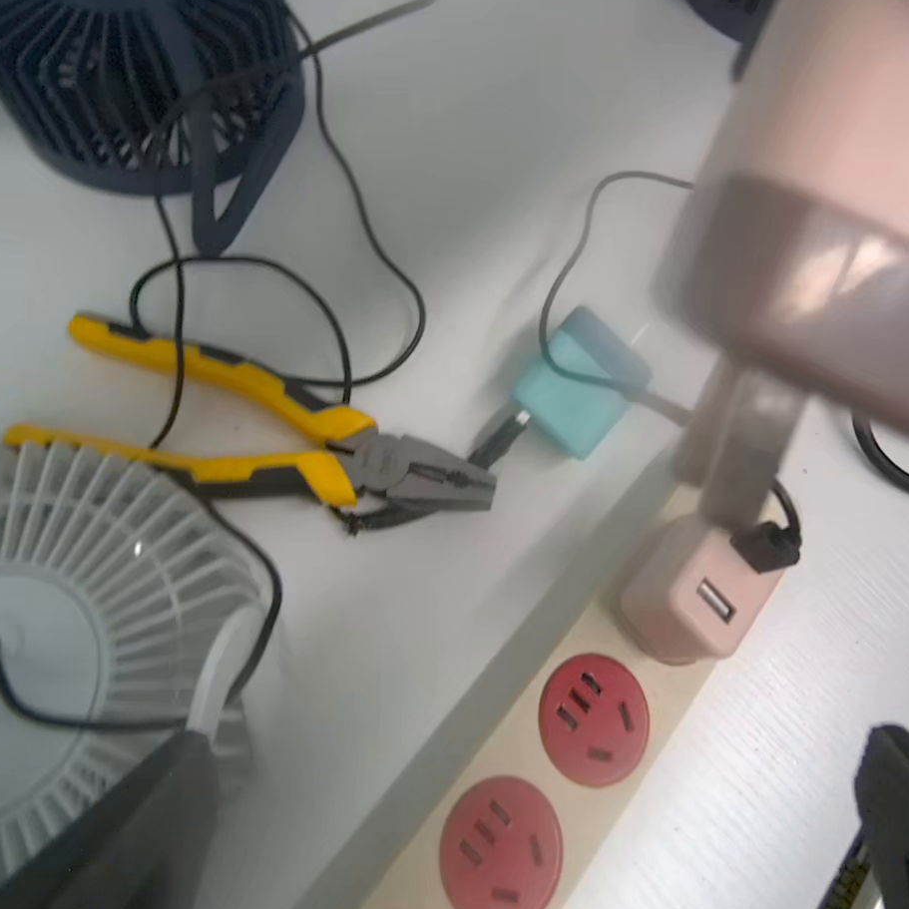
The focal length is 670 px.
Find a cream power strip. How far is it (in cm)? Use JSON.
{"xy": [626, 692], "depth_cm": 22.4}
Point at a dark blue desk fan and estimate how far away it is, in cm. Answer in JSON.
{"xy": [119, 19], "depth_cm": 25.7}
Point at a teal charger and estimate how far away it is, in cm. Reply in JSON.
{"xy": [580, 387], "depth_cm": 26.4}
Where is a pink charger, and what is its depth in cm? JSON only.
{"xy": [693, 600], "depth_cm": 19.0}
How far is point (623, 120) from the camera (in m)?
0.37
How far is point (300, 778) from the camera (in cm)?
22.3
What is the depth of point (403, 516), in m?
0.26
